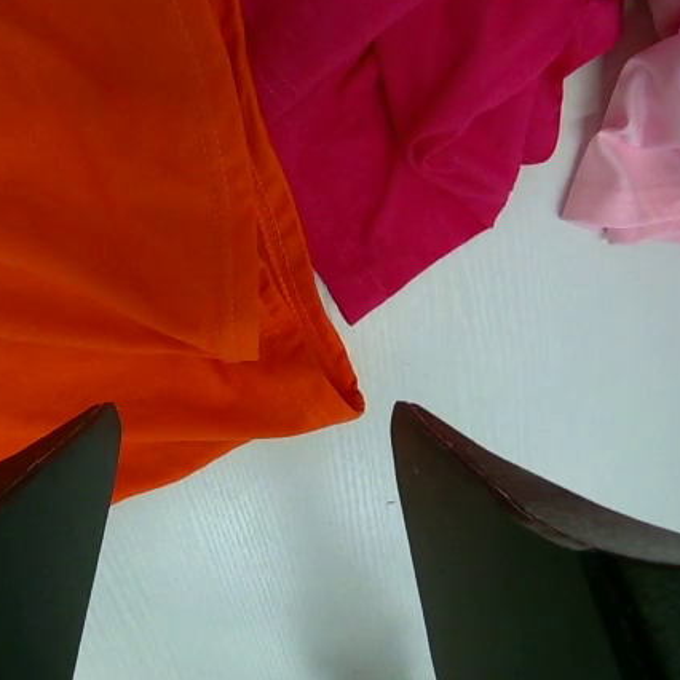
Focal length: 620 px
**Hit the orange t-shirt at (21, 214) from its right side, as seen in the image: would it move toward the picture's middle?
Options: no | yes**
no

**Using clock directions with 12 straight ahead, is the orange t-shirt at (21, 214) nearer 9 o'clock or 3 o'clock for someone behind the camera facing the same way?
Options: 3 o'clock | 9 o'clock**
9 o'clock

